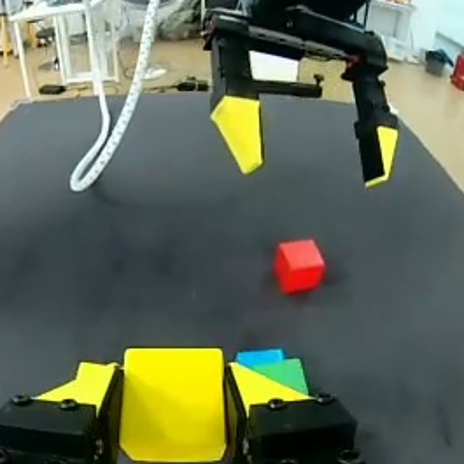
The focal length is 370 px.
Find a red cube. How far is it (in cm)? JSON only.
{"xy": [298, 265], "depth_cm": 27.7}
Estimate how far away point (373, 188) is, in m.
0.399
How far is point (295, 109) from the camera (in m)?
0.543
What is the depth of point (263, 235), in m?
0.342
